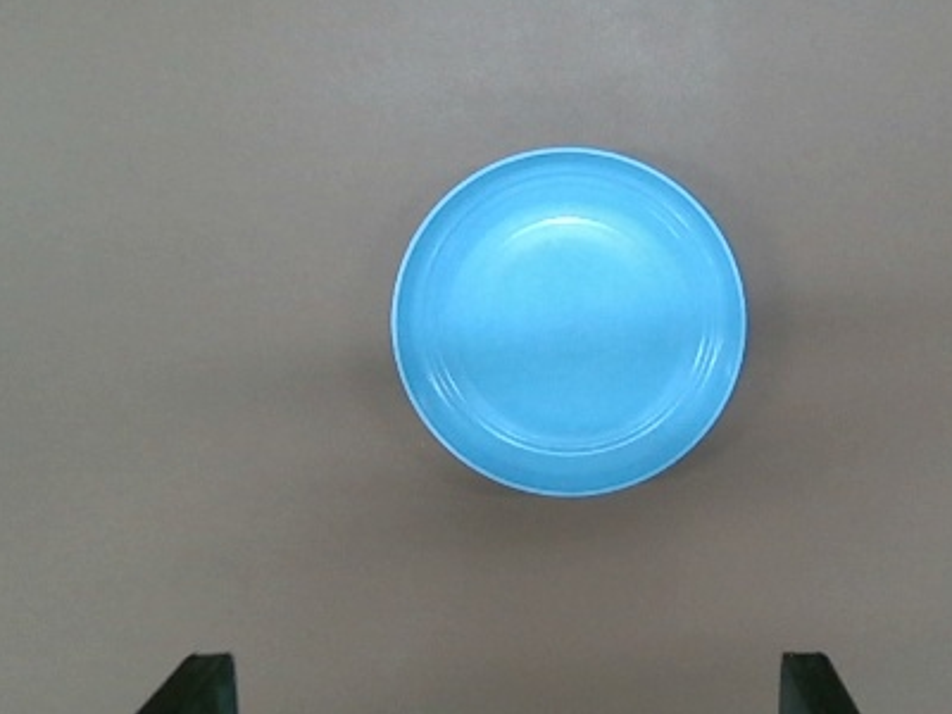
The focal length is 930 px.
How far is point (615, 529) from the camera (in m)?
0.556
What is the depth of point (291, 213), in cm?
52.5
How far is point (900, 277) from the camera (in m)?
0.529
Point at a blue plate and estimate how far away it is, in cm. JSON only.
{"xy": [570, 303], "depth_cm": 52.5}
